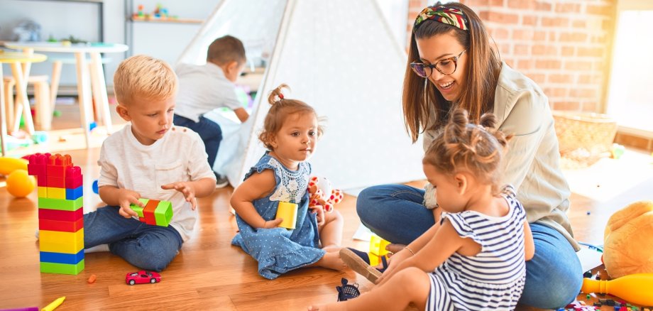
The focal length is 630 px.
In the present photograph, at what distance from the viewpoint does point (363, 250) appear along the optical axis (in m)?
1.89

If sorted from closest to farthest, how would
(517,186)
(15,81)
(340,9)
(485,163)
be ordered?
(485,163) < (517,186) < (340,9) < (15,81)

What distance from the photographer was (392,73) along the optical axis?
2.59 metres

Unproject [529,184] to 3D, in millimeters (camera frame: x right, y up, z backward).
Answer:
(494, -70, -1531)

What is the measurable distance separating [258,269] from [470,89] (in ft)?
2.40

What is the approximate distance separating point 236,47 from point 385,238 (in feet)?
3.94

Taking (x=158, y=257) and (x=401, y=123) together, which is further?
(x=401, y=123)

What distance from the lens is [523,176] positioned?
1465mm

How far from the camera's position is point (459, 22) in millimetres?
1445

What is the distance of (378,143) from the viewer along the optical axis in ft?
8.55

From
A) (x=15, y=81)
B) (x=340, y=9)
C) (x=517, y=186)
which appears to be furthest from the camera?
(x=15, y=81)

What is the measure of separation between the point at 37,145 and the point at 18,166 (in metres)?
0.72

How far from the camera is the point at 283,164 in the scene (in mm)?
1784

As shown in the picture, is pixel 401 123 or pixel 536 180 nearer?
pixel 536 180

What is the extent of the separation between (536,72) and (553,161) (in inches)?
86.9

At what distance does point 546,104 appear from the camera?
1.50m

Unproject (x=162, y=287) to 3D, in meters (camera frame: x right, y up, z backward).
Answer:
(-0.41, -0.33, -1.55)

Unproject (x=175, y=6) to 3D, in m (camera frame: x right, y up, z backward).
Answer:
(-1.30, 1.28, -5.44)

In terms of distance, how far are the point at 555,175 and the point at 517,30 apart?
2.08 metres

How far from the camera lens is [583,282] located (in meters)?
1.65

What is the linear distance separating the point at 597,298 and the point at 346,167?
1151 millimetres

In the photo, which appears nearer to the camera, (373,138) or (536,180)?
(536,180)

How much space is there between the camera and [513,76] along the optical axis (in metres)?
1.52
